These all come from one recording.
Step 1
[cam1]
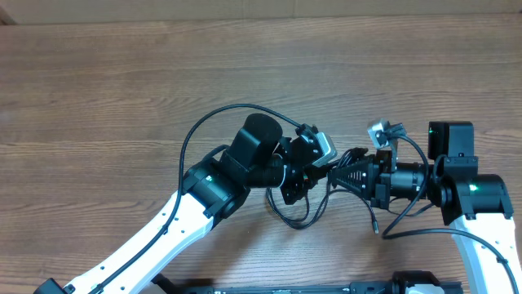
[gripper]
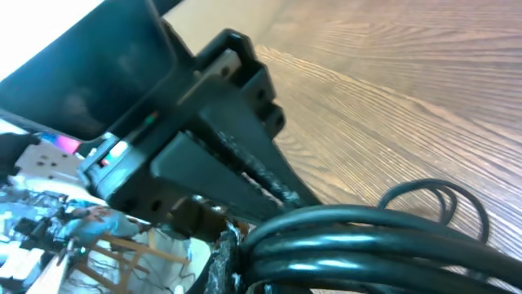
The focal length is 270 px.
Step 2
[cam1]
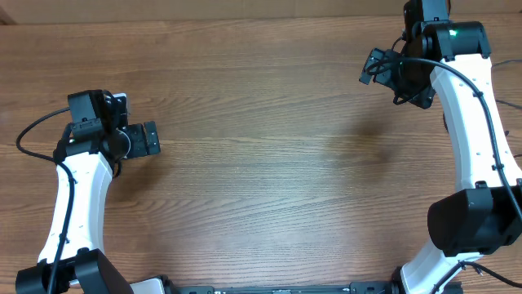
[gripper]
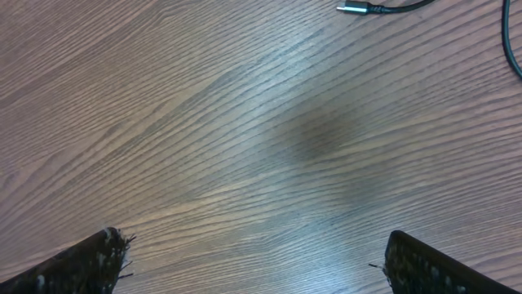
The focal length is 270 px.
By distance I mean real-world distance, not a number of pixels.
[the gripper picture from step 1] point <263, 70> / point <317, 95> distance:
0.443 m
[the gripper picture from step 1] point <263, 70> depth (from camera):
0.138 m
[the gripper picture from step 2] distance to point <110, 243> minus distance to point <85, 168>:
-0.259 m
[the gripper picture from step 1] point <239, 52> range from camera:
0.131 m
